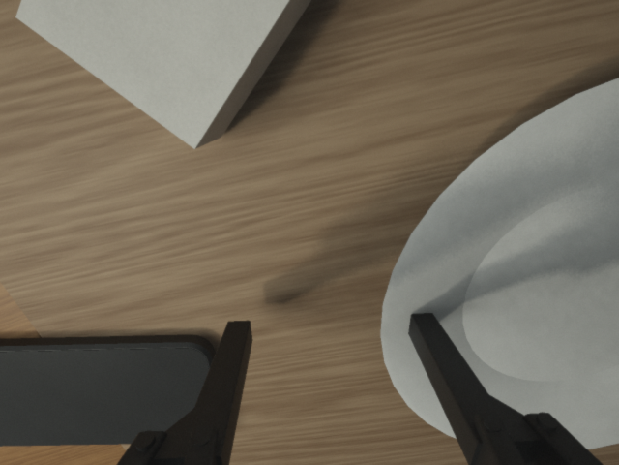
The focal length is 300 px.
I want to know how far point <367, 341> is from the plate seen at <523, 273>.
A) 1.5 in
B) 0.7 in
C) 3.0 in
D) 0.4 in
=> C
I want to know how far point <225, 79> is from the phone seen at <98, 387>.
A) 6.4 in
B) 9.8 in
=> A
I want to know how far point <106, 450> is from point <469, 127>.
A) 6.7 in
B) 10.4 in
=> B
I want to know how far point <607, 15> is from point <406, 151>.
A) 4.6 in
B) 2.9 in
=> B
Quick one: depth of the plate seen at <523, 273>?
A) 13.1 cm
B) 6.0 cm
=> A
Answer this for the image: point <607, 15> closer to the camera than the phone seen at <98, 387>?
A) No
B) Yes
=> B
